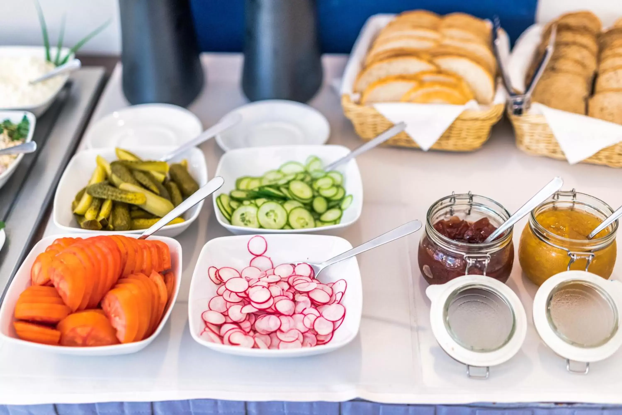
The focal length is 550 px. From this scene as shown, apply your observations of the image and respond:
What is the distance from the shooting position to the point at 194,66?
1.46 meters

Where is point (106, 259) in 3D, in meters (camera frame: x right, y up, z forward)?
(-0.31, -0.08, 0.84)

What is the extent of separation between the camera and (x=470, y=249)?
2.83 ft

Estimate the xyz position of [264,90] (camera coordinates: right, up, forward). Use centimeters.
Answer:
(-12, 30, 141)

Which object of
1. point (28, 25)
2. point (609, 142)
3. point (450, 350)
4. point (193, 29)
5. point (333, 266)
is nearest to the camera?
point (450, 350)

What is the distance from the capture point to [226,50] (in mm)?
1707

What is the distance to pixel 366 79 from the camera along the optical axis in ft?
4.32

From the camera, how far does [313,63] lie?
4.66 ft

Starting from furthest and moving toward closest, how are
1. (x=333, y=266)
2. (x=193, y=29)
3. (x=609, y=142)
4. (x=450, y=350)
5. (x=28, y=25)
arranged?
(x=28, y=25)
(x=193, y=29)
(x=609, y=142)
(x=333, y=266)
(x=450, y=350)

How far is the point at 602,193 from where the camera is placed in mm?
1158

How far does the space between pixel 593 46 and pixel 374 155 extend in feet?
2.06

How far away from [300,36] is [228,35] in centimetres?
43

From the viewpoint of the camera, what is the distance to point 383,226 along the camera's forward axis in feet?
3.65

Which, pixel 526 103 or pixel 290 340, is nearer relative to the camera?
pixel 290 340

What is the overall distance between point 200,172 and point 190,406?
19.9 inches

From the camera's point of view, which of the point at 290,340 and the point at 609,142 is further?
the point at 609,142

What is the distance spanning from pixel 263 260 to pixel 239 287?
0.09m

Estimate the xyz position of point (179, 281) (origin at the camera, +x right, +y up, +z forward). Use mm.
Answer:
(-215, -121, 893)

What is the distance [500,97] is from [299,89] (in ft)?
1.64

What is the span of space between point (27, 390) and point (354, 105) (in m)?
0.83

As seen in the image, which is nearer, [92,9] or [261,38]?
[261,38]

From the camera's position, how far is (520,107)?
121 cm

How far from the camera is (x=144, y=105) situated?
1393mm
